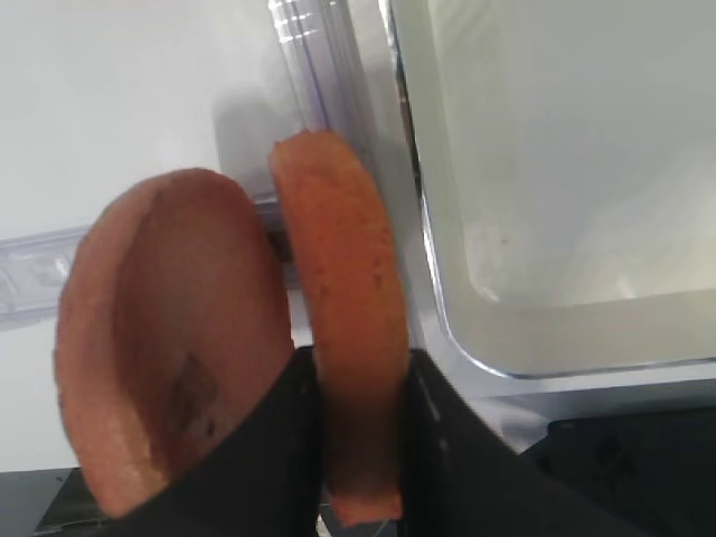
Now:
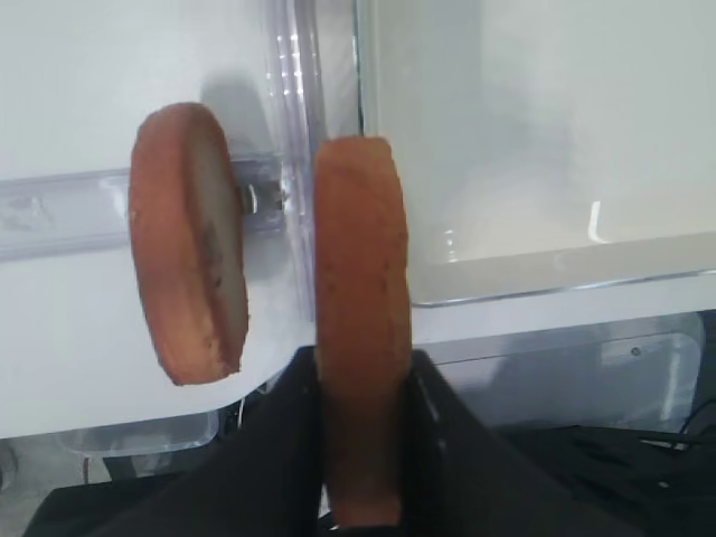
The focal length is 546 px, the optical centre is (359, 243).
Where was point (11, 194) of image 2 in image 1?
[38, 249]
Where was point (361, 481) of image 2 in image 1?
moved
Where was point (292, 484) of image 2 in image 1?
on the gripper
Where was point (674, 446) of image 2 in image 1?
out of view
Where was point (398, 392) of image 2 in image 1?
on the gripper
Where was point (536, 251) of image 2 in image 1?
[697, 287]
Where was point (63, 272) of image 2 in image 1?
hidden
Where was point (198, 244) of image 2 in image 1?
[155, 416]
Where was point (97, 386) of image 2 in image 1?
hidden
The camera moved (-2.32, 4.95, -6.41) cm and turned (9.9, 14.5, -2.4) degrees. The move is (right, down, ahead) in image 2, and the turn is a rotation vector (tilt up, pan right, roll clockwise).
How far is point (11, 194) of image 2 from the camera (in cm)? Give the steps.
Match in image 1: (38, 249)
Lens distortion: small
Corrected for the turn = (38, 249) rotated by (-9.9, -14.5, 2.4) degrees = (-197, 337)
Parallax in x = -197 - 11 = -208 px
Pixels from centre = -197 - 359 = -556 px
Depth = (focal length × move right - pixels from centre × move ahead) / parallax = (546 × (-2.32) - (-556) × (-6.41)) / (-208) = (-1266.72 - 3563.96) / (-208) = -4830.68 / (-208) = 23.2 cm
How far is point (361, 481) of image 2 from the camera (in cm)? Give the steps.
Match in image 1: it moved, so can't triangulate
Depth ≈ 10.0 cm
